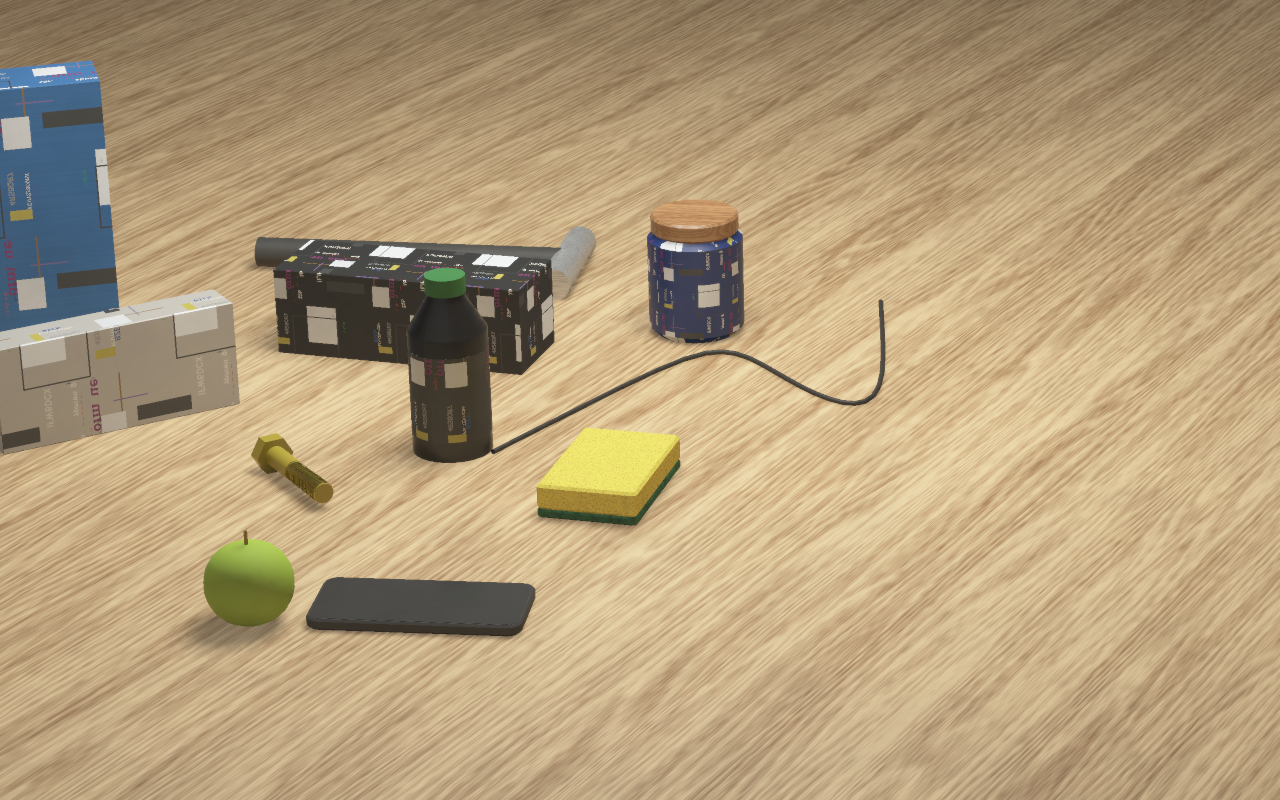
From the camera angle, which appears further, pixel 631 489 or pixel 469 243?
pixel 469 243

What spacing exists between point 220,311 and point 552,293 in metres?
0.277

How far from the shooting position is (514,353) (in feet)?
9.211

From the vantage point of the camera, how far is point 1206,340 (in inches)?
111.86

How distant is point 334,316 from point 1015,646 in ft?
2.425

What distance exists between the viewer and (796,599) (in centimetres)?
240.9

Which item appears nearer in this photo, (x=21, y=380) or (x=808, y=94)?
(x=21, y=380)

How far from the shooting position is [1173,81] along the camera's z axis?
3504 millimetres

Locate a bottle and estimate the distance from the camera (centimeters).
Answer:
[449,373], 262.4 centimeters

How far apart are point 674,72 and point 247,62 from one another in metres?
0.437

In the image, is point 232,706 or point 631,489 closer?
point 232,706

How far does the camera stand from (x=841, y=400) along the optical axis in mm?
2734

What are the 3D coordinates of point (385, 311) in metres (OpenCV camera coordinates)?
(-0.199, -0.069, 2.831)

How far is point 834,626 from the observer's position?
2.368 metres

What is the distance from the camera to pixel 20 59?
12.117 ft

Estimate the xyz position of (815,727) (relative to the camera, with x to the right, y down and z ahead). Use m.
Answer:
(0.108, 0.201, 2.232)

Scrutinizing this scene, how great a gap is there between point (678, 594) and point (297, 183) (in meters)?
0.979

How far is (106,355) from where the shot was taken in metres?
2.704

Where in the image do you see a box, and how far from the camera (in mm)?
(387, 292), 2824 mm
